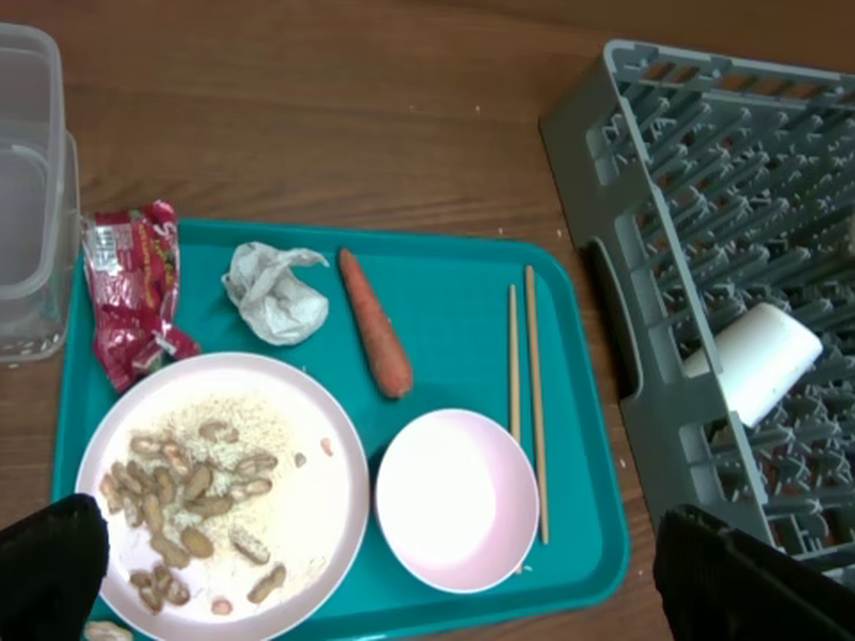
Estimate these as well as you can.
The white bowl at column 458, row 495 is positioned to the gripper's right.
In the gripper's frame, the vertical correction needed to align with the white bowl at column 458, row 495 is 9.2 inches down.
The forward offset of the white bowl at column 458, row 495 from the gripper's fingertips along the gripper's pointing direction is 10.2 inches.
